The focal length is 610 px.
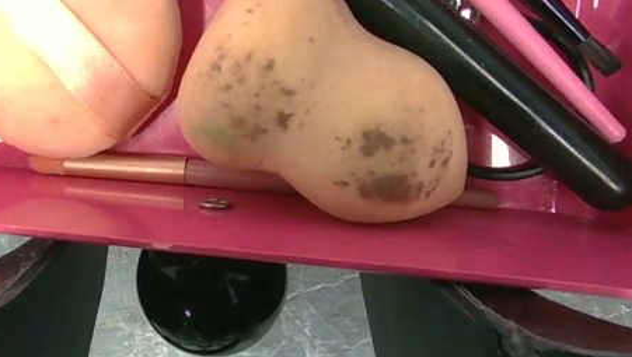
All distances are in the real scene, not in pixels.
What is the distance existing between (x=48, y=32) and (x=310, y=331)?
15.3cm

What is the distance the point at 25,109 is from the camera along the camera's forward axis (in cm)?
11.7

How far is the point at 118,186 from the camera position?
0.123m

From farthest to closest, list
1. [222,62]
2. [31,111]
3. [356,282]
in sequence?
[356,282], [31,111], [222,62]

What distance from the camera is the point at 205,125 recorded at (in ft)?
0.325

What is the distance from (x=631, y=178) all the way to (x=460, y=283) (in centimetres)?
3.9

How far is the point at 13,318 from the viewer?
8.5 centimetres

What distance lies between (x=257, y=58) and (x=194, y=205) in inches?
1.41

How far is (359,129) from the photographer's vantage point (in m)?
0.098

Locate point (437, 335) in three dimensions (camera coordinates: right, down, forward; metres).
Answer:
(0.018, 0.023, 0.095)

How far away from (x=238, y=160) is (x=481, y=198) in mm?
54

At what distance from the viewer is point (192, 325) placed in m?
0.116

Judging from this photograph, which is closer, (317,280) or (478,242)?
(478,242)

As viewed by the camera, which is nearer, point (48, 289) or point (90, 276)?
point (48, 289)

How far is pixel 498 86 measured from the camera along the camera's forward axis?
0.110m

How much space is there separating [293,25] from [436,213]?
0.049 m

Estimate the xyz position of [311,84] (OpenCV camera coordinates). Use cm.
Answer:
(-0.1, -1.5, 9.6)

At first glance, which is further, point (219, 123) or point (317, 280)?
point (317, 280)

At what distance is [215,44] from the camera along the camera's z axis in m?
0.096

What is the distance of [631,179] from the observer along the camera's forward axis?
113 mm

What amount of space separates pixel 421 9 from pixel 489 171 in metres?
0.037

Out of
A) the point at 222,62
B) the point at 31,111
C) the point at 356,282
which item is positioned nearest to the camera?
the point at 222,62

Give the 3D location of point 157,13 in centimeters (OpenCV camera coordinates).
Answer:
(-3.2, -3.3, 11.7)
